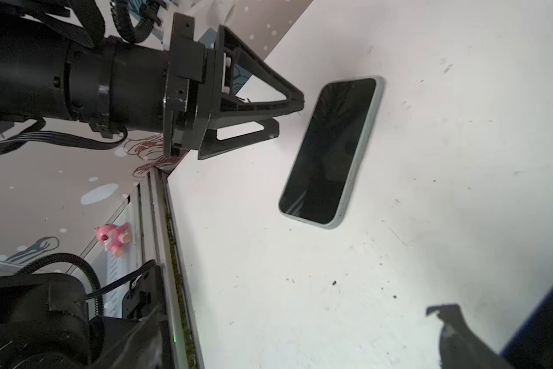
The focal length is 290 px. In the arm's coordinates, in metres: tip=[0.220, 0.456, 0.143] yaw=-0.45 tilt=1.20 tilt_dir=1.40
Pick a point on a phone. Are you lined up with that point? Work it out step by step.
Phone: pixel (322, 174)
Spot straight below the gripper: (420, 361)
Gap right in the image: about -0.053 m
Gap up in the image: about 0.147 m
Image right, in the arm's axes = (cos(yaw), sin(yaw)) = (cos(-0.45), sin(-0.45)) = (0.900, -0.435)
Image up, in the arm's axes = (-sin(yaw), cos(yaw)) = (0.435, 0.900)
Move = gap right * image right + gap up * image up = -0.053 * (0.900, -0.435) + 0.147 * (0.435, 0.900) = (0.016, 0.155) m
Target = tip + move = (0.220, 0.456) + (0.016, 0.155) = (0.236, 0.611) m
Length of the move = sqrt(0.016^2 + 0.155^2) = 0.156 m
Lined up (within 0.02 m)? 0.156 >= 0.02, so no
